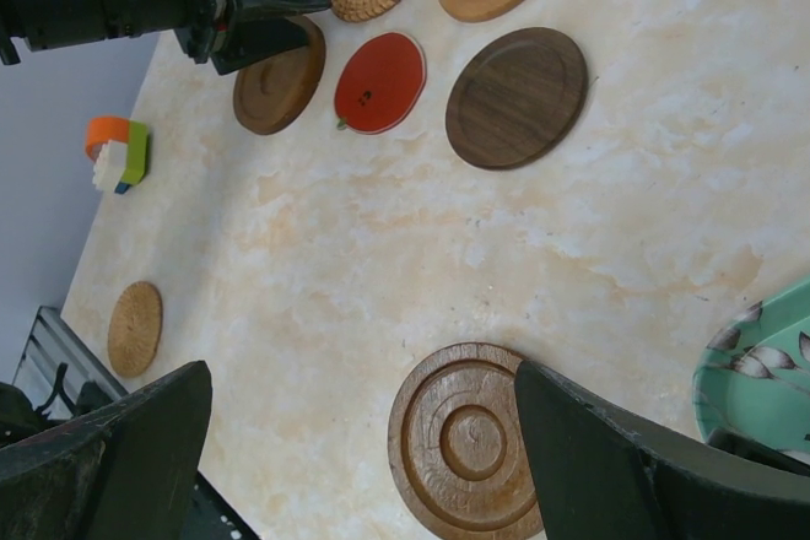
With respect to the fingers, the teal floral tray at 798,365 is located on the right.
The distance from the fingertips to the ringed brown coaster at 462,473 is 7 inches.
